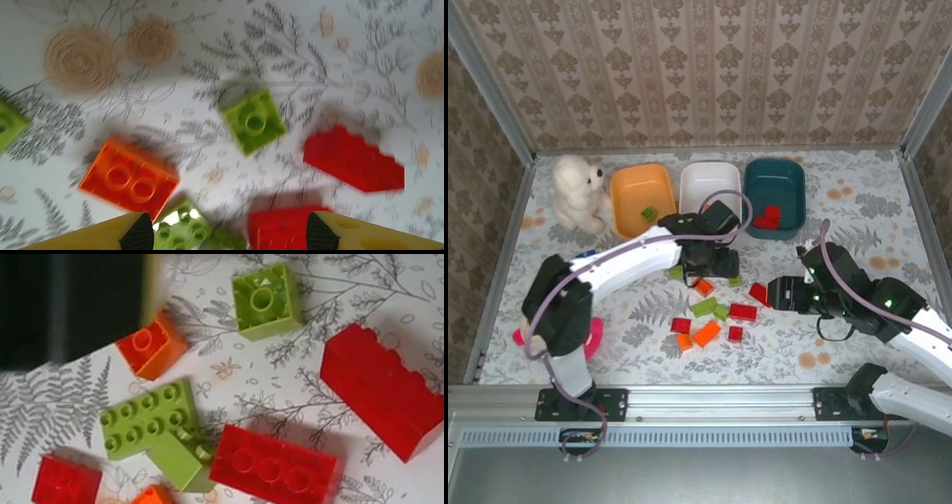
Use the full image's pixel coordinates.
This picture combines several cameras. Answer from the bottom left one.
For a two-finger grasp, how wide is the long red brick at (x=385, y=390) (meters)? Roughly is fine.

0.03

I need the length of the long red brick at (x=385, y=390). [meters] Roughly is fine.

0.07

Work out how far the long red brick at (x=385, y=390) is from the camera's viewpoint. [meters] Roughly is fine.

0.24

